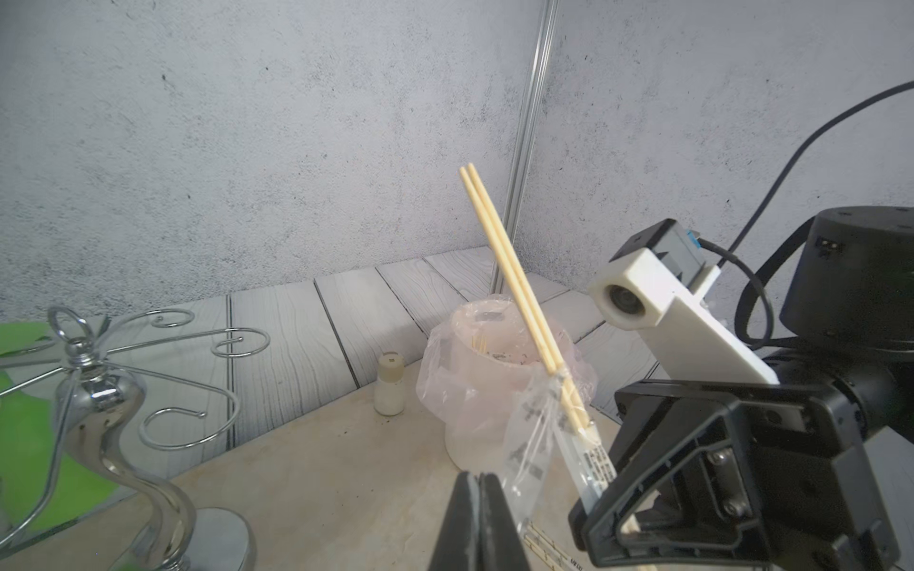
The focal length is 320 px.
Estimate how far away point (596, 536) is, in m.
0.13
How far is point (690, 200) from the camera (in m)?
0.60
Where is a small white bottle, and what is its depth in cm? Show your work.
Pixel: (388, 385)
Edge pixels: (389, 351), (389, 415)
Size in the image = 415 - 351 = 64 px
Real size ≈ 11.9 cm
Distance from the camera = focal length * real size / size in the image = 320 * 11.9 / 64 = 59.5 cm
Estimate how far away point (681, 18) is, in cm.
55.3
